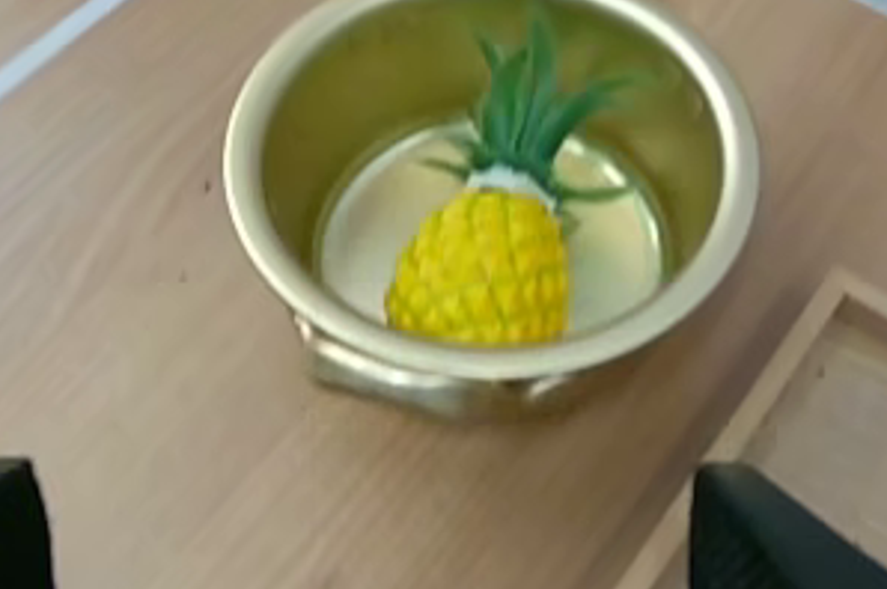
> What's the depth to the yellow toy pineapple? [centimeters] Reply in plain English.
From where the picture was taken, the yellow toy pineapple is about 35.4 cm away.
